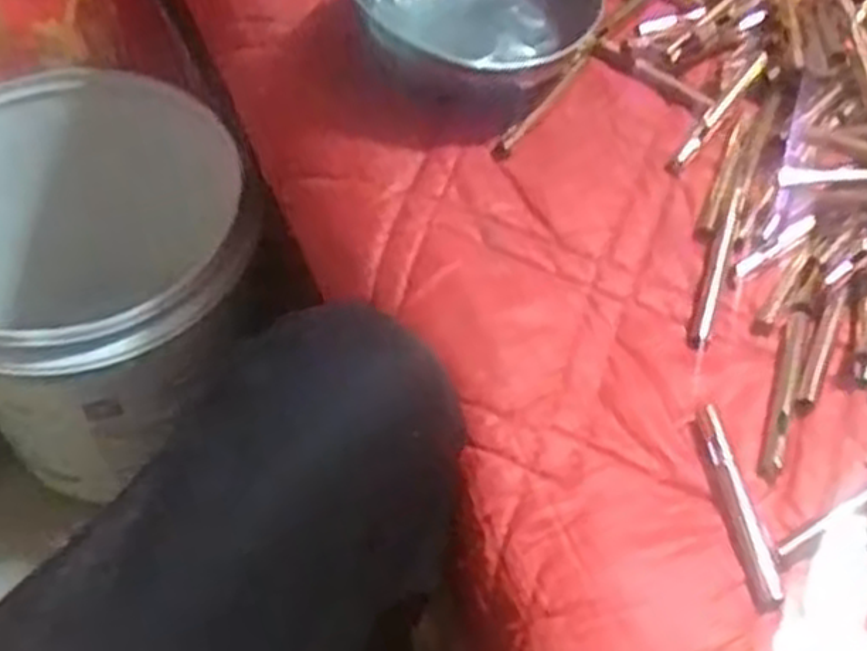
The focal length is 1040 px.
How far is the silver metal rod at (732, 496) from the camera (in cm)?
43.7
